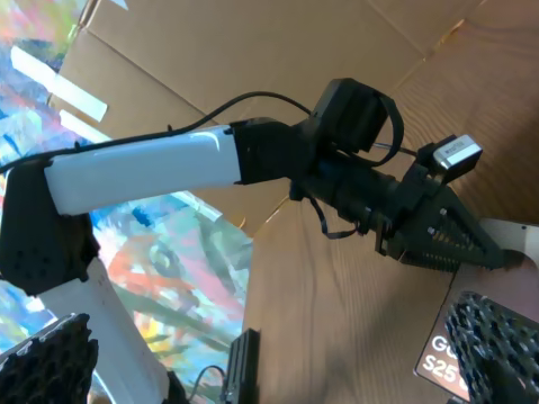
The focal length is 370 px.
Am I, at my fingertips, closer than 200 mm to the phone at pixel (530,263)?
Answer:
no
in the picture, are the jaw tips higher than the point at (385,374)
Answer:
yes
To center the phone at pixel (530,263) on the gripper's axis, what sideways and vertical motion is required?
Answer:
right by 237 mm; down by 111 mm
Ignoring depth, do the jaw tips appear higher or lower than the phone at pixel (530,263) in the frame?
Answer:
lower
